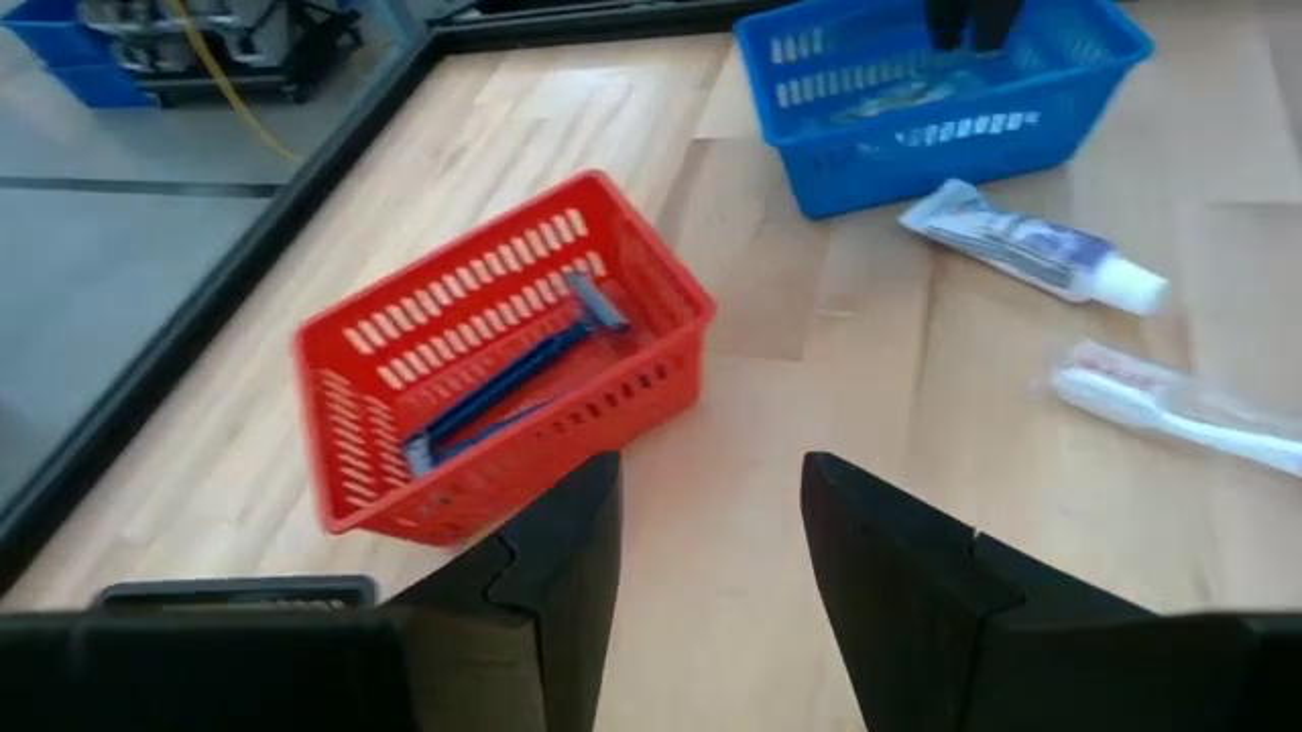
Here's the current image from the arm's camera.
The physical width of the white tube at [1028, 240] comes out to 24 mm.
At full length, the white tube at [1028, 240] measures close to 100 mm.
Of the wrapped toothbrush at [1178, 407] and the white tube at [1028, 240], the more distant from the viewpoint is the white tube.
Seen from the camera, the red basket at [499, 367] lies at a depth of 313 mm.
